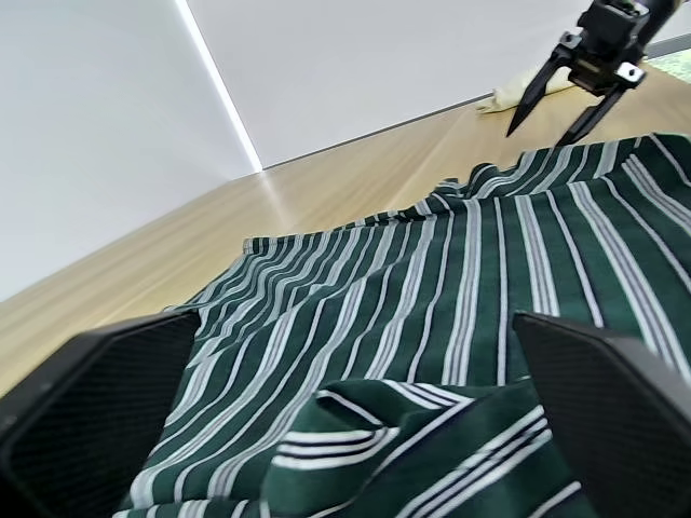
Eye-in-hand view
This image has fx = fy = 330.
Q: Note to self: check how much farther point <597, 40> is from the camera than point <401, 272>. Report lengths in m. Return JSON.
A: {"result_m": 0.056}
Q: Is point <568, 103> or is point <585, 73> the farther one from the camera? Return JSON.
A: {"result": "point <568, 103>"}
Q: How far back from the lens is point <111, 246>? Report lengths in m. Return JSON.
A: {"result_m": 0.644}
Q: Give me the depth of point <293, 467>. Report lengths in m. Return JSON.
A: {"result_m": 0.105}
Q: What depth would a depth sensor at the camera report for point <158, 187>? Report lengths in m. Return JSON.
A: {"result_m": 0.781}
